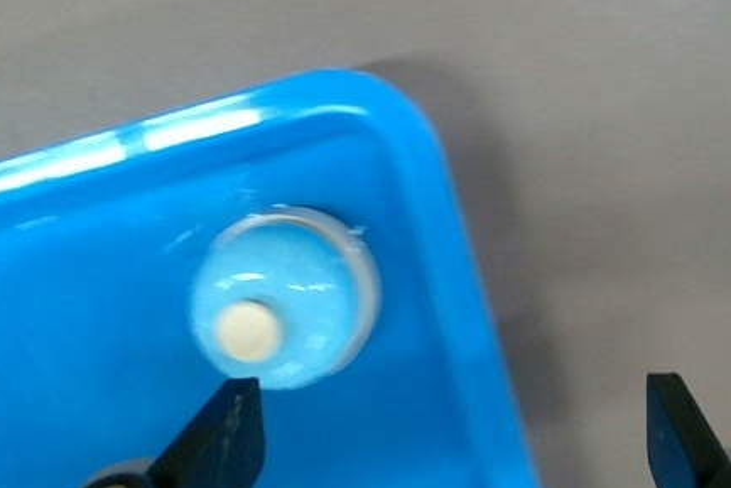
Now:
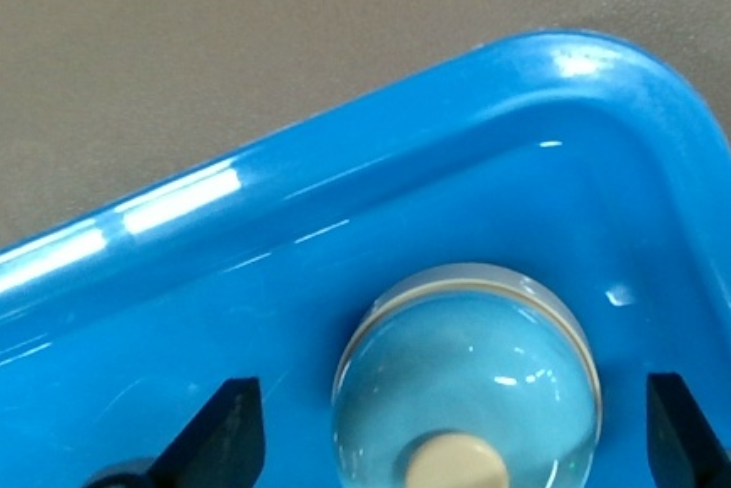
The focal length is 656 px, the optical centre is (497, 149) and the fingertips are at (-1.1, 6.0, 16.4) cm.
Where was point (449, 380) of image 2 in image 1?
[264, 274]
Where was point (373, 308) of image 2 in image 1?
[237, 223]
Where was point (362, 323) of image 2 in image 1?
[229, 231]
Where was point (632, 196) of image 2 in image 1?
[389, 182]
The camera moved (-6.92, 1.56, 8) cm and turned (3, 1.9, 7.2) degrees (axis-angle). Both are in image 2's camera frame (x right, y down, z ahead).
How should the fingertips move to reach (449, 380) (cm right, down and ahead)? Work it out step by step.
Match in image 1: (264, 274)
Lens distortion: small
Corrected for the turn = (264, 274) rotated by (-3, -1.9, -7.2) degrees = (256, 342)
Disparity in x = 256 - 449 = -193 px
Pixels from centre = 256 - 497 = -241 px
Depth = (focal length * move right - pixels from centre * move ahead) / disparity = (656 * (-6.92) - (-241) * 8) / (-193) = (-4539.52 - (-1928)) / (-193) = -2611.52 / (-193) = 13.5 cm
Right of the camera = (x - centre x) * depth / focal length = (449 - 497) * 13.5 / 656 = -1.0 cm
Down from the camera = (y - centre y) * depth / focal length = (380 - 149) * 13.5 / 656 = 4.8 cm
Offset = (right, down, depth) - fingertips = (-1.0, 4.8, 13.5) - (-1.1, 6.0, 16.4) = (0.1, -1.2, -2.9) cm
Between the fingers? maybe
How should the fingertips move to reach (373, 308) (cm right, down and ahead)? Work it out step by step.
Match in image 1: (237, 223)
Lens distortion: small
Corrected for the turn = (237, 223) rotated by (-3, -1.9, -7.2) degrees = (223, 293)
Disparity in x = 223 - 373 = -150 px
Pixels from centre = 223 - 497 = -274 px
Depth = (focal length * move right - pixels from centre * move ahead) / disparity = (656 * (-6.92) - (-274) * 8) / (-150) = (-4539.52 - (-2192)) / (-150) = -2347.52 / (-150) = 15.7 cm
Right of the camera = (x - centre x) * depth / focal length = (373 - 497) * 15.7 / 656 = -3.0 cm
Down from the camera = (y - centre y) * depth / focal length = (308 - 149) * 15.7 / 656 = 3.8 cm
Offset = (right, down, depth) - fingertips = (-3.0, 3.8, 15.7) - (-1.1, 6.0, 16.4) = (-1.9, -2.2, -0.7) cm
Between the fingers? no
